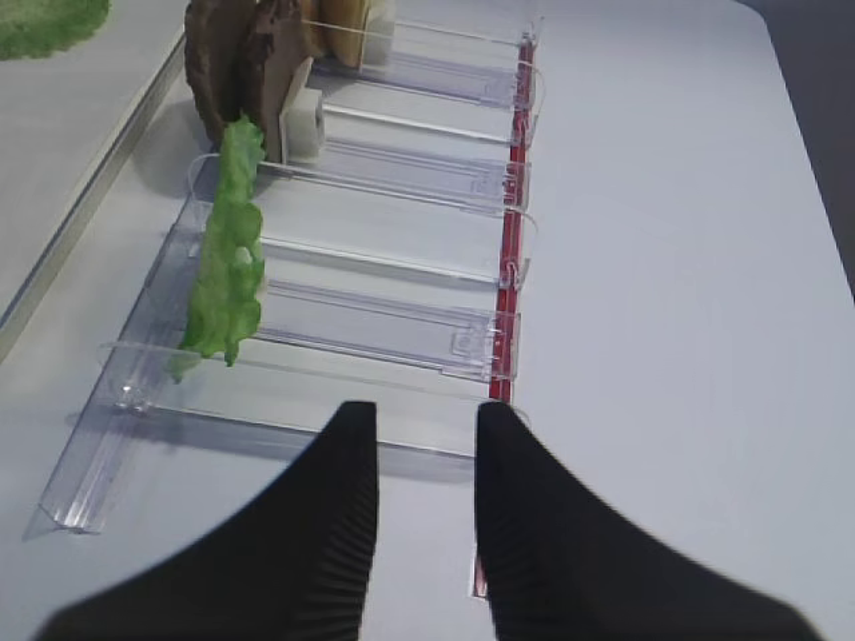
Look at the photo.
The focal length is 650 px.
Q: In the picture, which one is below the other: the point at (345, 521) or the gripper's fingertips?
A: In the picture, the point at (345, 521) is below the gripper's fingertips.
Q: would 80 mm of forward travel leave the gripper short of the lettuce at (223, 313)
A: Yep.
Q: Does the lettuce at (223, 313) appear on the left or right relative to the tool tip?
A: Left, no doubt.
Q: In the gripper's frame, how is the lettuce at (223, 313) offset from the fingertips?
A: Shift 79 mm to the left, 29 mm down and 129 mm forward.
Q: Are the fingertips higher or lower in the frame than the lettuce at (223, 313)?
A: The fingertips are lower in the frame.
